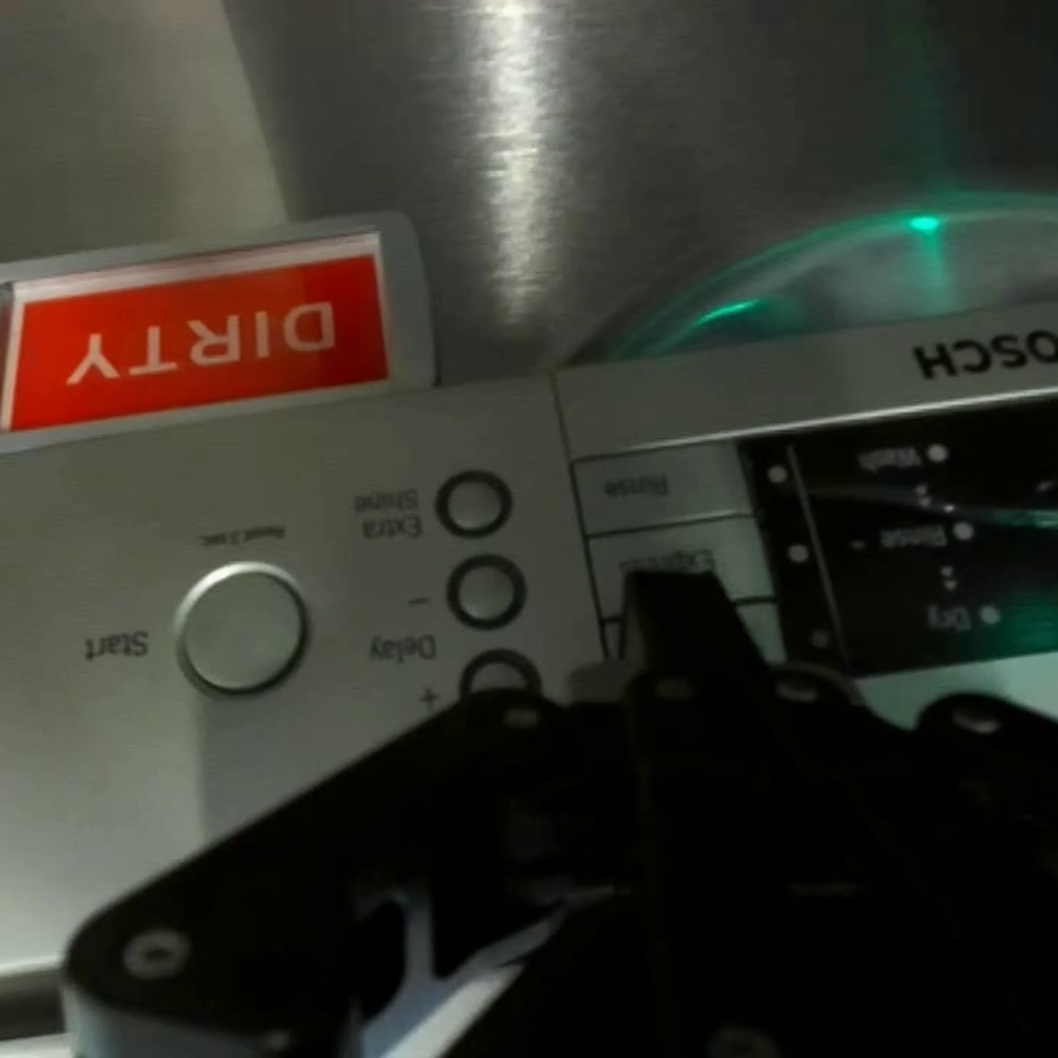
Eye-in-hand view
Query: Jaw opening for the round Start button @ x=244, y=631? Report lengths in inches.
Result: 0.9 in
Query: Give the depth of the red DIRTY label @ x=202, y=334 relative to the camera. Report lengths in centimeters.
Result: 22.1 cm
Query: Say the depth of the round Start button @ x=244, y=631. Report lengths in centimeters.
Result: 18.1 cm
